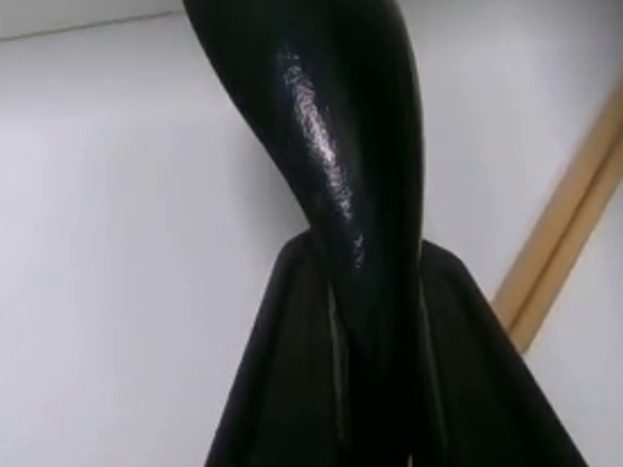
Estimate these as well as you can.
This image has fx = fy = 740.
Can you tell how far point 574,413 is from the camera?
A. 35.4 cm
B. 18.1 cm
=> B. 18.1 cm
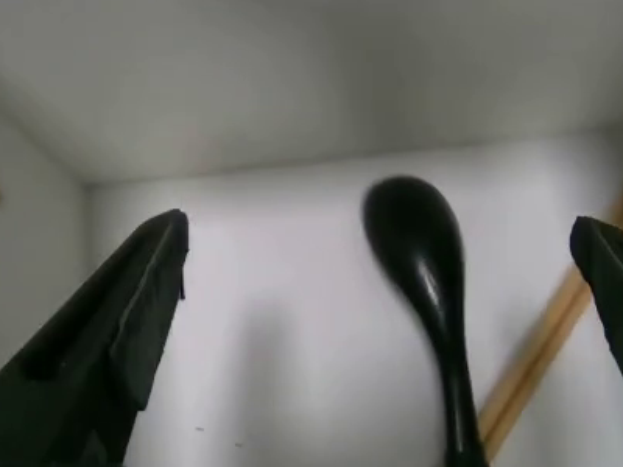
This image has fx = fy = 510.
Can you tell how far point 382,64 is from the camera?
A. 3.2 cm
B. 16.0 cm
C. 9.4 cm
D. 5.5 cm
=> B. 16.0 cm
